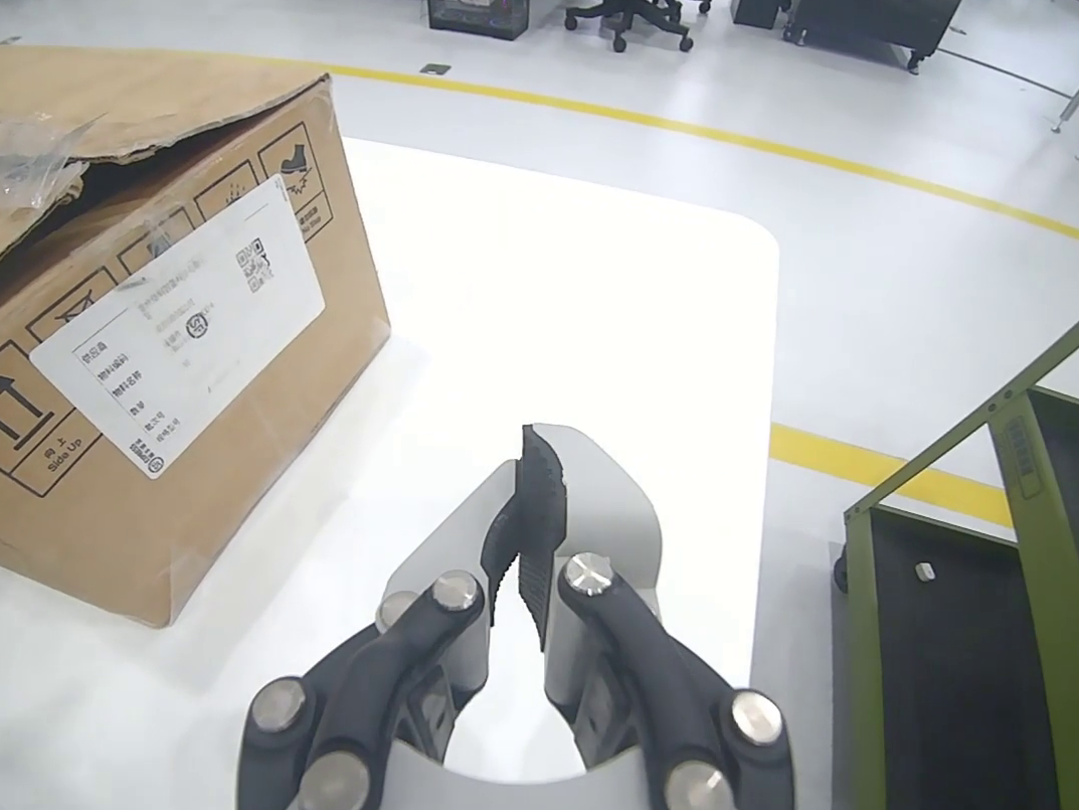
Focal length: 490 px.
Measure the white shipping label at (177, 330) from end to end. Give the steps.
Actual size ≈ 12.9 cm
Edges: (89, 419), (294, 214)
Apparent size = sqrt((294 - 89)^2 + (419 - 214)^2) = 290 px
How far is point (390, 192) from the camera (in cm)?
45.6
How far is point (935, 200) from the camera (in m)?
1.663
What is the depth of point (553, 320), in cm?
37.0
